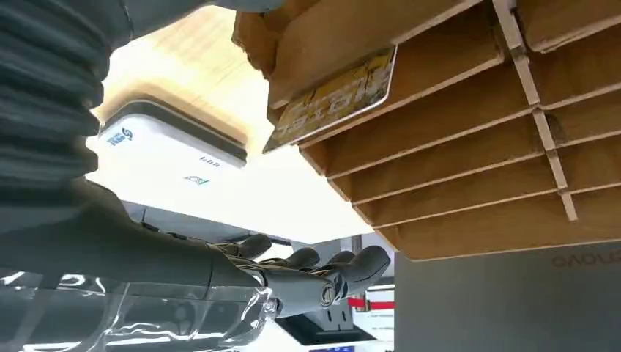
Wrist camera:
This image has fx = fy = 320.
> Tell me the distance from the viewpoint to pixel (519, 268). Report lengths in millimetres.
272
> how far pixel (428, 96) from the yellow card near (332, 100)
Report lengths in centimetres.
6.4
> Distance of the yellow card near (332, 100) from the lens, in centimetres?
11.5
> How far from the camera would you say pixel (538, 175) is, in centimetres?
15.1
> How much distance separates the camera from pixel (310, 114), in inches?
4.7
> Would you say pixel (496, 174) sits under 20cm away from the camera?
yes
